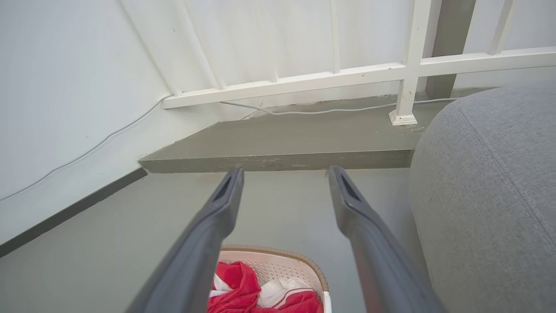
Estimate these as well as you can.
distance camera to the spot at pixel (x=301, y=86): 676 mm
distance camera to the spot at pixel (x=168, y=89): 824 mm
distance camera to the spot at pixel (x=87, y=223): 775 mm
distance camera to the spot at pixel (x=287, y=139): 767 mm
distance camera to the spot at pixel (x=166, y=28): 728 mm
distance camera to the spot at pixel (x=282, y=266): 416 mm
